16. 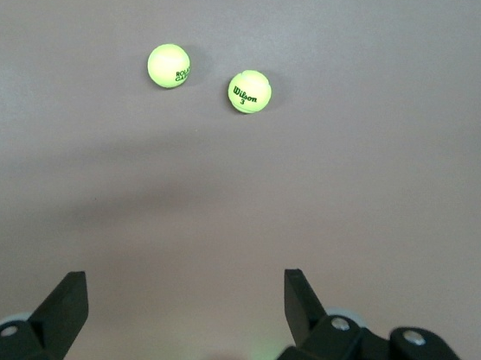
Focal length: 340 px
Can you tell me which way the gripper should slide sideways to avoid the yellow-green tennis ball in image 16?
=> Right
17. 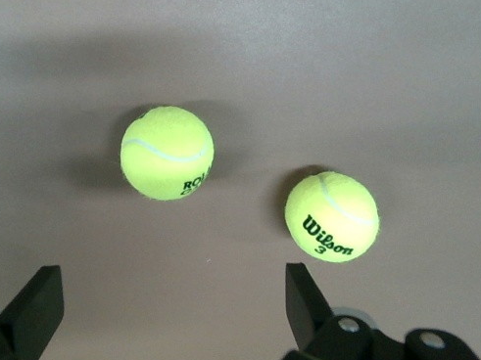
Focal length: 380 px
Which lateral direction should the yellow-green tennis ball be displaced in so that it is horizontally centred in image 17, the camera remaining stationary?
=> Right
